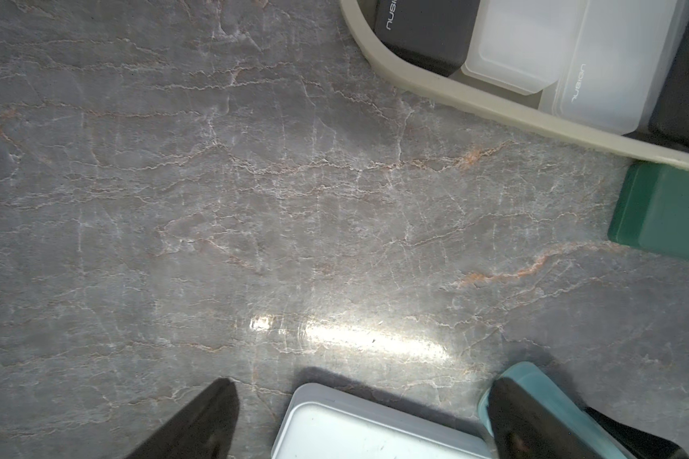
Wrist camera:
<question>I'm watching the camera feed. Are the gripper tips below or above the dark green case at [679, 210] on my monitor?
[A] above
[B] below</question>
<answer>B</answer>
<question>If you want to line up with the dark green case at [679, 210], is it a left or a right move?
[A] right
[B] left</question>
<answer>A</answer>
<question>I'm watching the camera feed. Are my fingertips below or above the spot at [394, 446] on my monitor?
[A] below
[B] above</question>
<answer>B</answer>
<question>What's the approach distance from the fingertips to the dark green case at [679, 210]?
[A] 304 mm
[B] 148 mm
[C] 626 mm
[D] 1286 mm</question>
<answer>B</answer>
